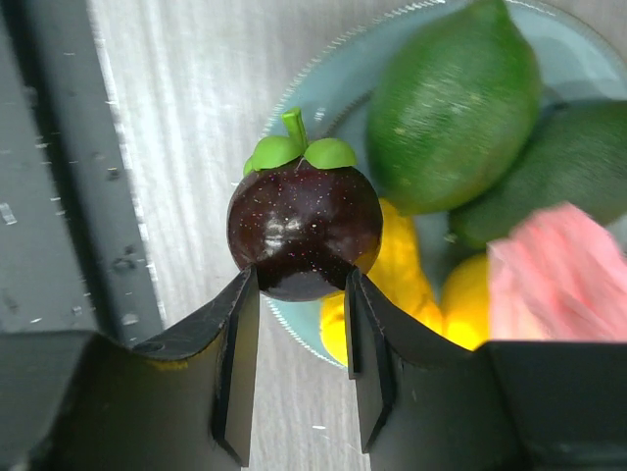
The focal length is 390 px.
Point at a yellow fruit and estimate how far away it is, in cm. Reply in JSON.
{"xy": [397, 275], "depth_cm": 18.8}
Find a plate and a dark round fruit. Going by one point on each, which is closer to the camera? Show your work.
Plate: pixel (582, 68), depth: about 18.2 cm
Dark round fruit: pixel (306, 223), depth: about 13.5 cm
Comparison: 13.5 < 18.2
Closer to the camera: dark round fruit
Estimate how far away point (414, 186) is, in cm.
15.8
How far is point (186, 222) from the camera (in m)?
0.223
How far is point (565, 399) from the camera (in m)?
0.031
